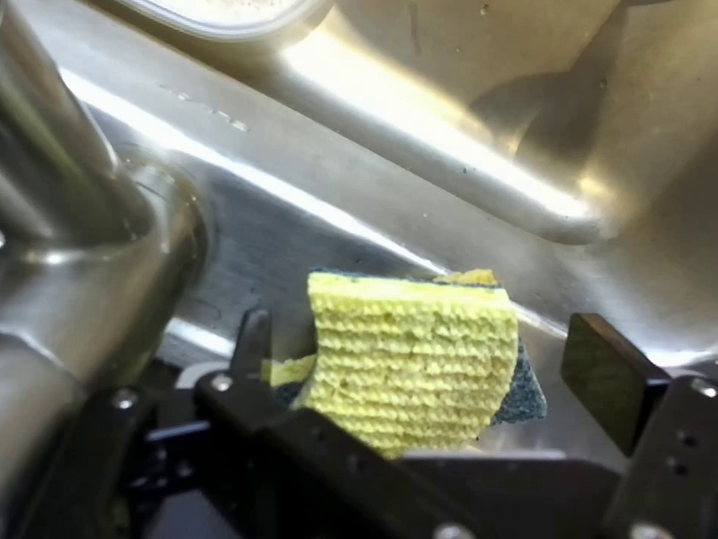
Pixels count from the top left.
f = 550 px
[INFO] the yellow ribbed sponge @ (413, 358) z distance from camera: 18.6 centimetres
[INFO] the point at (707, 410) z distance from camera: 10.8 centimetres
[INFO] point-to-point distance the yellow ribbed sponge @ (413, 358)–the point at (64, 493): 12.4 centimetres
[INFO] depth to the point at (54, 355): 11.5 centimetres
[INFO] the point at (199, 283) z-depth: 21.7 centimetres
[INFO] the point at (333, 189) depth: 22.0 centimetres
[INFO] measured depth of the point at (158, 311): 15.9 centimetres
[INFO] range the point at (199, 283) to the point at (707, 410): 17.1 centimetres
